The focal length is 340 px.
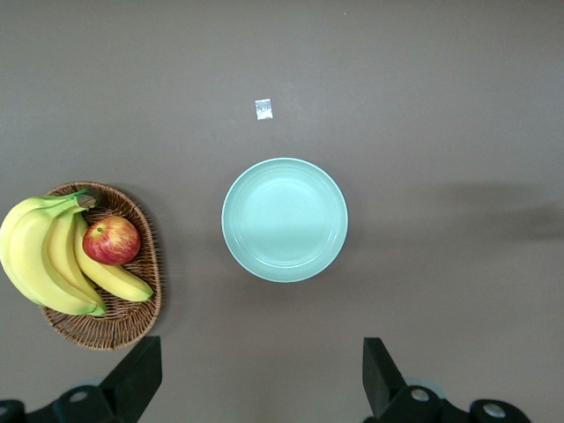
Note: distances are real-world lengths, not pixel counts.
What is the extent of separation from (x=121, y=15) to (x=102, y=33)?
1.59 inches

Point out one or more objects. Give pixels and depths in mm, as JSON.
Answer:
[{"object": "small pale scrap", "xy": [264, 109], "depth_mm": 533}]

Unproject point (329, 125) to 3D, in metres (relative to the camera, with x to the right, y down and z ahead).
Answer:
(0.069, -0.140, 0.534)

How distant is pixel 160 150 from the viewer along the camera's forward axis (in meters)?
0.55

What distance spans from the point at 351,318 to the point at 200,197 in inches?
12.74

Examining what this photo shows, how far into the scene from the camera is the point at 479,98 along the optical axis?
0.52 m

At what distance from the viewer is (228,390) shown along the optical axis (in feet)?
1.99

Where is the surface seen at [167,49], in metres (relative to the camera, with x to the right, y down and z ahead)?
(-0.180, -0.256, 0.523)

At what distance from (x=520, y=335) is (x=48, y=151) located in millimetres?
847

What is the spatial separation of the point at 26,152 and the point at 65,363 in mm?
373

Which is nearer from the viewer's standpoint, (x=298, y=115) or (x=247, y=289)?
(x=298, y=115)

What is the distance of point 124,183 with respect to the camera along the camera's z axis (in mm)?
554

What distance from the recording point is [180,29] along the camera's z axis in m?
0.52

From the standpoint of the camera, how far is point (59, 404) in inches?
3.91

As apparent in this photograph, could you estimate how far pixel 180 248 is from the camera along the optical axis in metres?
0.57

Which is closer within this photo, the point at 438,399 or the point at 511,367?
the point at 438,399

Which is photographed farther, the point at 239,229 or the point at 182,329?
the point at 182,329

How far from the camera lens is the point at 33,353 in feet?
1.98
